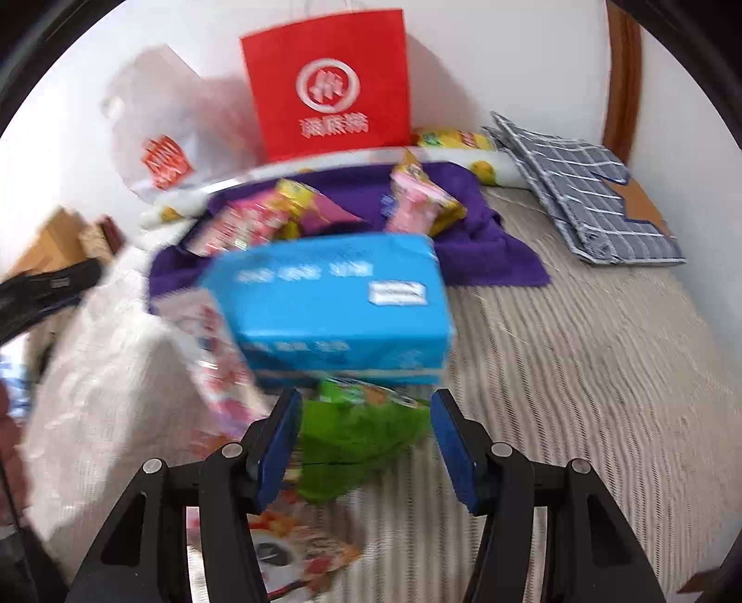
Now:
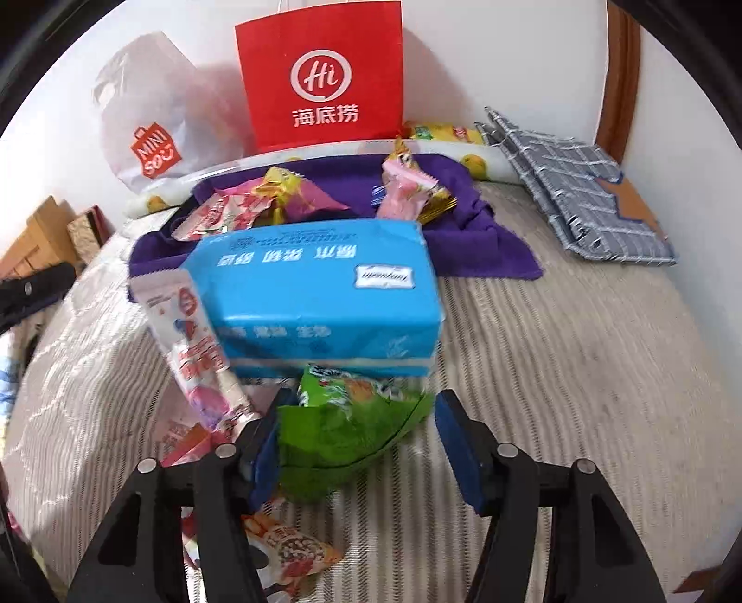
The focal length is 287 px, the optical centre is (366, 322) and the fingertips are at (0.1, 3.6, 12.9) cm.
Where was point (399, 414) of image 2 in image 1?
[411, 418]
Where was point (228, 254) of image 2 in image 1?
[247, 272]
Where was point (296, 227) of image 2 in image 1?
[311, 242]
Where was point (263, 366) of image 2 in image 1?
[283, 377]
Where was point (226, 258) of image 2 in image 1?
[245, 276]
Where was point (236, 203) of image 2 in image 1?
[251, 217]
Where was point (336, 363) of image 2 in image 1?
[353, 374]
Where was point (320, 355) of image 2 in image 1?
[338, 366]
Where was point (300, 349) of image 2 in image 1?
[319, 361]
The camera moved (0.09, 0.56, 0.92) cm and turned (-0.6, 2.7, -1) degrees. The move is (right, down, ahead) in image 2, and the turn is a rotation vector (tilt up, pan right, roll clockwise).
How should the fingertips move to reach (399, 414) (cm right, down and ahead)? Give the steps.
Same point in image 1: (411, 418)
Lens distortion: small
With the camera's turn undone = (411, 418) rotated by (0.6, -2.7, 1) degrees = (395, 415)
Parallax in x = 395 - 399 = -4 px, too small to triangulate
Depth by eye ≈ 12.3 cm
Right of the camera ≈ 1.5 cm
Down from the camera ≈ 4.1 cm
From the fingertips = (right, down, depth) - fingertips = (1.5, 4.1, 12.3) - (0.1, 3.6, 12.9) = (1.4, 0.5, -0.6) cm
Between the fingers? yes
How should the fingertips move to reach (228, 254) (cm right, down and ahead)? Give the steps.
Same point in image 1: (247, 272)
Lens distortion: too large to triangulate
Depth by eye ≈ 14.8 cm
Right of the camera ≈ -7.9 cm
Down from the camera ≈ -3.9 cm
From the fingertips = (right, down, depth) - fingertips = (-7.9, -3.9, 14.8) - (0.1, 3.6, 12.9) = (-8.0, -7.5, 1.9) cm
Between the fingers? no
